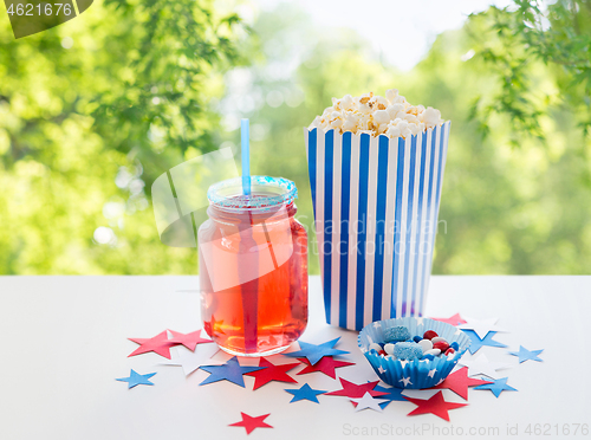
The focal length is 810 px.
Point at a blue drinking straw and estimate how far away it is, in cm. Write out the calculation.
Location: (246, 156)
Edges: (245, 118), (247, 194)
Span in pixels = √((247 - 245)² + (194 - 118)²) = 76 px
Physical span ≈ 5.5 cm
Depth = focal length · physical span / span in pixels = 810 · 5.5 / 76 = 58.6 cm
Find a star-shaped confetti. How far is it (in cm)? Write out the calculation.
Location: (228, 373)
Edges: (200, 383), (262, 367)
Span in pixels = √((262 - 200)² + (383 - 367)²) = 64 px
Physical span ≈ 4.8 cm
Depth = focal length · physical span / span in pixels = 810 · 4.8 / 64 = 60.8 cm
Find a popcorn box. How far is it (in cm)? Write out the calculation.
Location: (375, 220)
Edges: (370, 322), (380, 135)
Span in pixels = √((380 - 370)² + (322 - 135)²) = 187 px
Physical span ≈ 14.5 cm
Depth = focal length · physical span / span in pixels = 810 · 14.5 / 187 = 62.8 cm
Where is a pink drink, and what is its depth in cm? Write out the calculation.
Location: (253, 269)
Edges: (253, 176), (255, 354)
Span in pixels = √((255 - 253)² + (354 - 176)²) = 178 px
Physical span ≈ 12.9 cm
Depth = focal length · physical span / span in pixels = 810 · 12.9 / 178 = 58.7 cm
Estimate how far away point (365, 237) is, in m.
0.624
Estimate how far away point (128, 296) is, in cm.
72.4
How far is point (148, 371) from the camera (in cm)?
59.6
